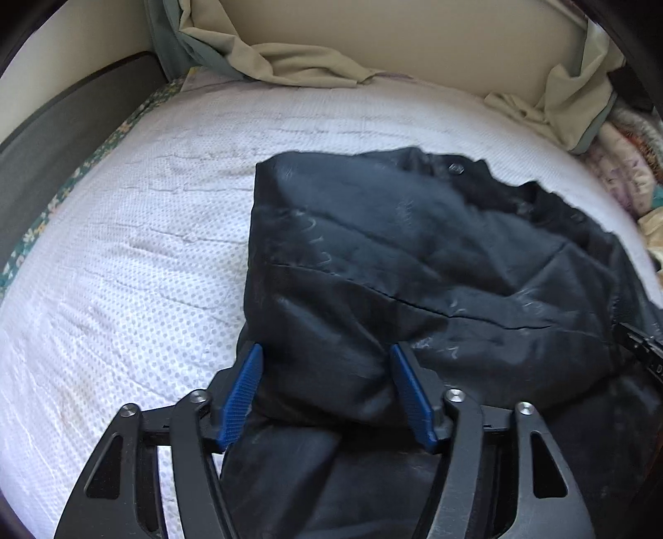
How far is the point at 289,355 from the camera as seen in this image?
10.8 cm

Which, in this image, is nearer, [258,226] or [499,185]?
[258,226]

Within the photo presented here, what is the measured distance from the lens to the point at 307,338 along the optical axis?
107 mm

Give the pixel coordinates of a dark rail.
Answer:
(62, 125)

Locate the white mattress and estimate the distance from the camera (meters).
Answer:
(124, 249), 0.212 meters

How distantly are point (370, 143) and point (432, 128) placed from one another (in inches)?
5.52

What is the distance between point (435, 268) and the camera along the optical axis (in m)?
0.136

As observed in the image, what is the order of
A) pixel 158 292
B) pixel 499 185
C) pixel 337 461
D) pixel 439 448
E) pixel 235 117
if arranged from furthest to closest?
1. pixel 235 117
2. pixel 499 185
3. pixel 158 292
4. pixel 337 461
5. pixel 439 448

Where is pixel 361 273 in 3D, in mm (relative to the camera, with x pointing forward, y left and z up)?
(118, -17, 4)

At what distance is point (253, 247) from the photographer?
13.7 centimetres

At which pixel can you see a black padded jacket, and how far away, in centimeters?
[414,257], 13.3 centimeters

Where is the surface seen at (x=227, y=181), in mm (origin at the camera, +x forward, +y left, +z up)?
(263, 110, 115)

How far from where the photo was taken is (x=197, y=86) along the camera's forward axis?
0.526 metres

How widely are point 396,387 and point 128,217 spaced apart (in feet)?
1.085

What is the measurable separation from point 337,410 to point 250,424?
0.047 meters

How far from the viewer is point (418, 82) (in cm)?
52.2

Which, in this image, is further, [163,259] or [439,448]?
[163,259]

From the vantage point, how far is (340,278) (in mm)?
114

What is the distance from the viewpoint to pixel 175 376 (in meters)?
0.143

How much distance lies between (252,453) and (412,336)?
0.095m
